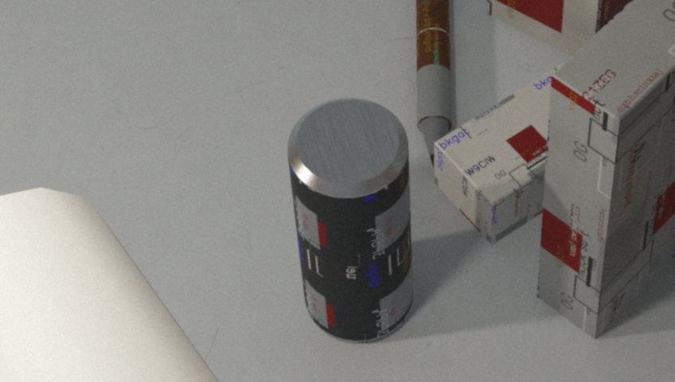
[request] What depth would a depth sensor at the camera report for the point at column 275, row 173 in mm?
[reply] Depth: 1051 millimetres.
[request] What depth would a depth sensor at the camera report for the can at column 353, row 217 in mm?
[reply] Depth: 898 millimetres.
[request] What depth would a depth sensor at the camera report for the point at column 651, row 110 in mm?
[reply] Depth: 861 millimetres.
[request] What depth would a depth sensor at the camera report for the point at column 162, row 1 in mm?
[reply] Depth: 1118 millimetres.
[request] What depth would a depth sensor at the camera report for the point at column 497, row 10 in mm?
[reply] Depth: 1093 millimetres.
